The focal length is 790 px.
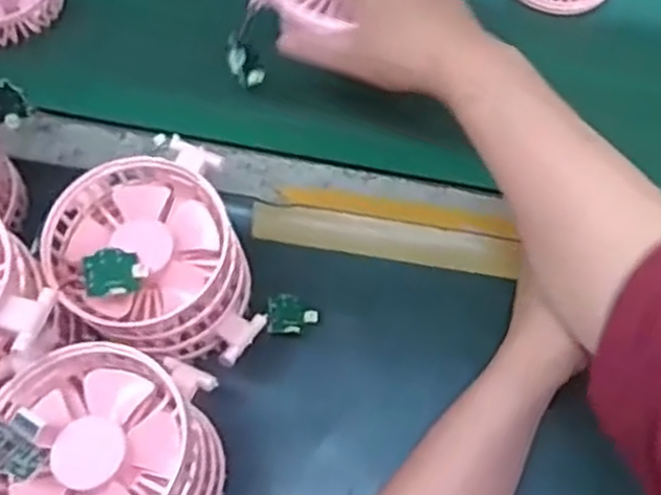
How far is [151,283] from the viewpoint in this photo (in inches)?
16.48

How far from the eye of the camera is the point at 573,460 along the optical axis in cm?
47.1

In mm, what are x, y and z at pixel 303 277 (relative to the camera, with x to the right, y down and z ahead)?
(-16, 20, 501)

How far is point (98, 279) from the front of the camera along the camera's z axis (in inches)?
15.37

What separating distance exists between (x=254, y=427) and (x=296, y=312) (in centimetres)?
7.2

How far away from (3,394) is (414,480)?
0.198 metres

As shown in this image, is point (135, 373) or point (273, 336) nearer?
point (135, 373)

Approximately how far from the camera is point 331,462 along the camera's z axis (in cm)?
45.8

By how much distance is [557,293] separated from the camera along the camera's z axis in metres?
0.416

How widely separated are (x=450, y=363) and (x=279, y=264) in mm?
127

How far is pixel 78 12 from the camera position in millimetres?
758

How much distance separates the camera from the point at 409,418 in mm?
457

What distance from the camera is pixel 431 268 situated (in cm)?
49.1

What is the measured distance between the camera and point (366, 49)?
468 mm

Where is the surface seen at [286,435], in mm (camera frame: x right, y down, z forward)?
(-24, 111, 465)

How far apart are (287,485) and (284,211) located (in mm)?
172

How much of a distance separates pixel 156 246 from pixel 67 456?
11.7cm

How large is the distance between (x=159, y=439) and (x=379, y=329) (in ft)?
0.533

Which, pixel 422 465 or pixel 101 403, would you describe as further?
pixel 422 465

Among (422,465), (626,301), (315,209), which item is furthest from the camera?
(315,209)

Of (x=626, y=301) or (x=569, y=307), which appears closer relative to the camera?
(x=626, y=301)

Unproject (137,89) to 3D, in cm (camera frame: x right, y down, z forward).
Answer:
(-16.8, -13.9, 72.6)

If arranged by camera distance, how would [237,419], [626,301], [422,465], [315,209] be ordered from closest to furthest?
[626,301] → [422,465] → [237,419] → [315,209]
